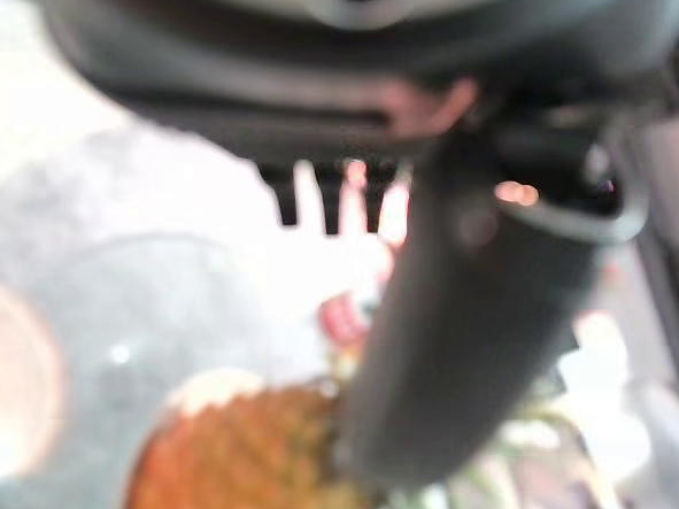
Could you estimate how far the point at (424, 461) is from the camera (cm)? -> 10.9cm
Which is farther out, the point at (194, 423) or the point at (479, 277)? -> The point at (194, 423)
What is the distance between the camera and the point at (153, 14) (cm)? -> 4.5cm
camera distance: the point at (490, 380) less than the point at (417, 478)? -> Yes
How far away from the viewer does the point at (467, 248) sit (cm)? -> 5.7cm
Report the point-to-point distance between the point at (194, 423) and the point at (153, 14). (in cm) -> 16.6cm
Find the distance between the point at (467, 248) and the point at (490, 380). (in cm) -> 3.5cm
